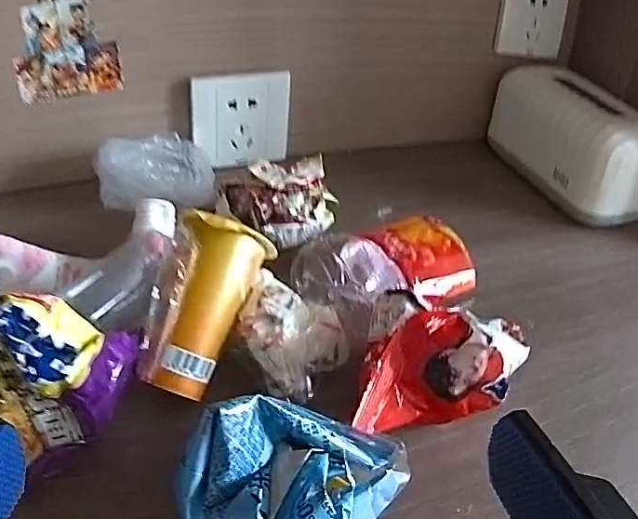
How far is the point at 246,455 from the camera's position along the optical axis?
0.629ft

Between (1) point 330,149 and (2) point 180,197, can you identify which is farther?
(1) point 330,149

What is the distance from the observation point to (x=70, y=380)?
0.222 meters

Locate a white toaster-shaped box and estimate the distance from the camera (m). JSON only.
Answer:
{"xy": [577, 149], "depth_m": 0.450}

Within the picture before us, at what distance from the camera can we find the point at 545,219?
0.473 m

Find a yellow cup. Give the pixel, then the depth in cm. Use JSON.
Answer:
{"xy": [206, 298], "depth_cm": 27.5}

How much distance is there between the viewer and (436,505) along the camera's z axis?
0.828 feet

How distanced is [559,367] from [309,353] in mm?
164

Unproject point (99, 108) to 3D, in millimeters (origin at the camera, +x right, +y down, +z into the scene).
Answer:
(-176, -124, 428)

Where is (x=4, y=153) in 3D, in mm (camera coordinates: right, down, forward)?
(-259, -89, 417)

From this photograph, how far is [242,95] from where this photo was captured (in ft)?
1.498

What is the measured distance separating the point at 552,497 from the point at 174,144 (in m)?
0.389

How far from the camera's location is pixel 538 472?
9.5 centimetres

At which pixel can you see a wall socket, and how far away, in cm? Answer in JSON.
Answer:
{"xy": [532, 14], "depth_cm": 50.5}

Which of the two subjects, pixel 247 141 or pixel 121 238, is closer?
pixel 121 238

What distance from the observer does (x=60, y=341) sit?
0.223 metres

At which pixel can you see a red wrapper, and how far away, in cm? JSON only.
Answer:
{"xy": [432, 372], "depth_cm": 26.5}

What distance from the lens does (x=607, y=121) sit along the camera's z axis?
430 mm

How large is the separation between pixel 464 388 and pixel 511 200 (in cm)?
27.6

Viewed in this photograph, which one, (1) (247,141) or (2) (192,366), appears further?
(1) (247,141)

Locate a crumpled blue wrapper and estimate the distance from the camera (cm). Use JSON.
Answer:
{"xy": [284, 493], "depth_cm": 19.2}

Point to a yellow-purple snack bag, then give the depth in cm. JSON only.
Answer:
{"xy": [34, 363], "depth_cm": 21.8}

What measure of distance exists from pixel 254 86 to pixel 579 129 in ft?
0.916
